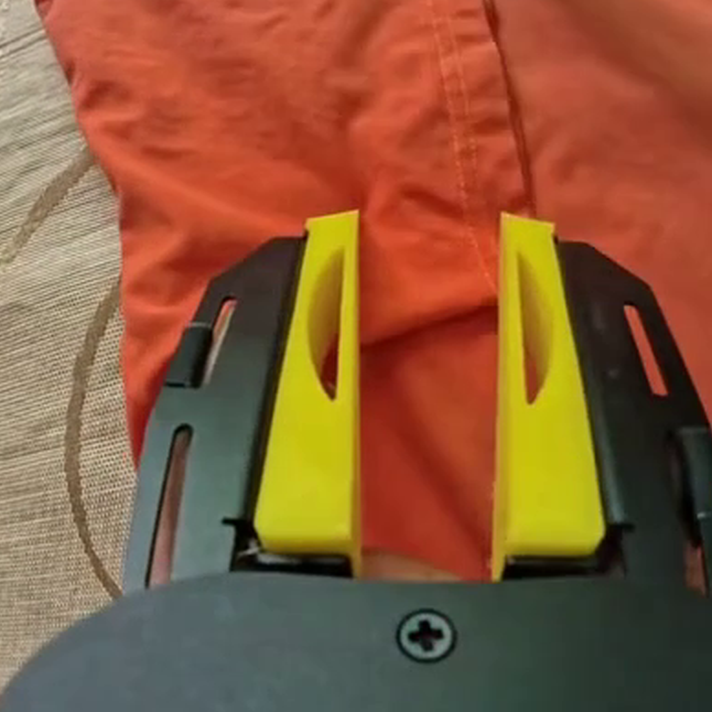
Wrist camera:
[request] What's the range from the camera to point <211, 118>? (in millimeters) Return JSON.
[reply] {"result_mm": 202}
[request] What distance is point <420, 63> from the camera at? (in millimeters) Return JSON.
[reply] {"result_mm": 200}
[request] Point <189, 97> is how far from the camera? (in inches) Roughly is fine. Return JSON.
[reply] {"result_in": 8}
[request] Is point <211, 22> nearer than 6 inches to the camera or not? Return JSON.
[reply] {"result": false}
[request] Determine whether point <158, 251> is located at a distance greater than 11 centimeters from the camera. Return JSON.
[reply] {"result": true}
